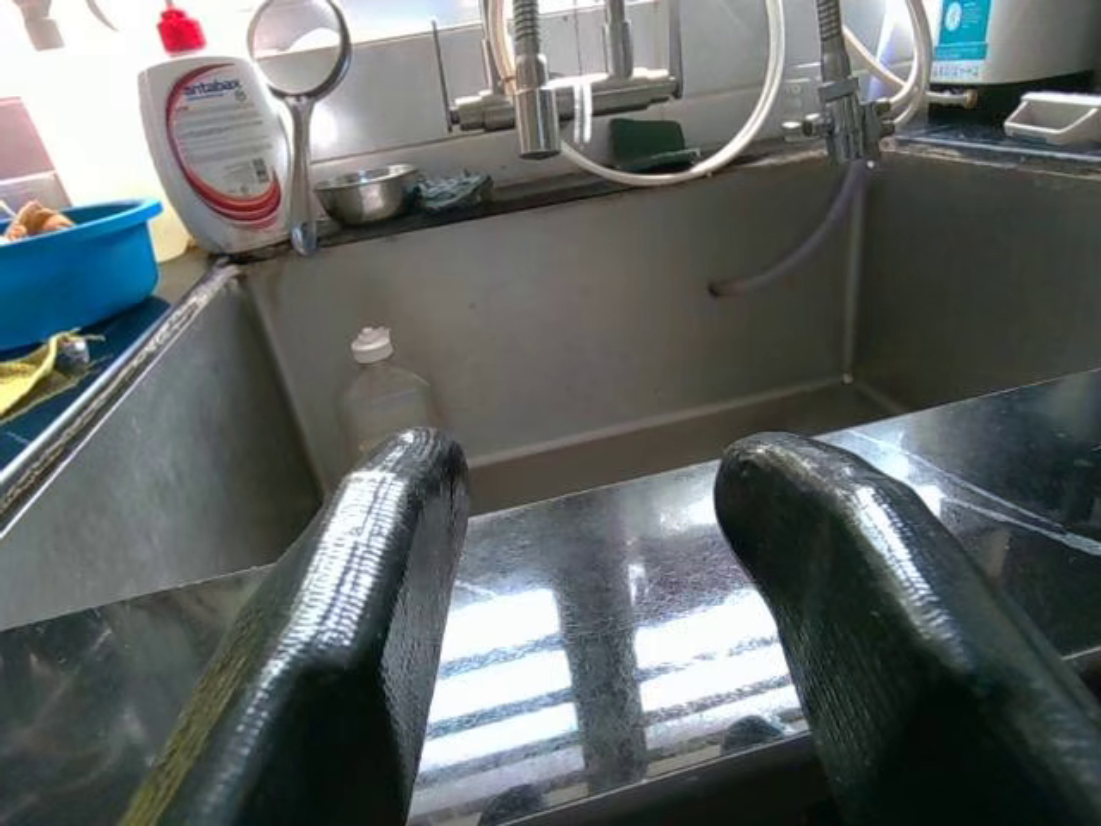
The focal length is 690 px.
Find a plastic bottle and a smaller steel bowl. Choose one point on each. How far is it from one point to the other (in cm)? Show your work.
Plastic bottle: pixel (215, 136), depth ≈ 48.7 cm
Smaller steel bowl: pixel (356, 198), depth ≈ 52.3 cm
Offset across the image ≈ 9.7 cm
Depth offset = 52.3 - 48.7 = 3.6 cm
Total distance = √(offset across the image² + depth offset²) = √(9.7² + 3.6²) = 10.3 cm
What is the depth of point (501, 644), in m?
0.131
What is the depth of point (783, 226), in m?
0.607
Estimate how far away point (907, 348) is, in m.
0.582
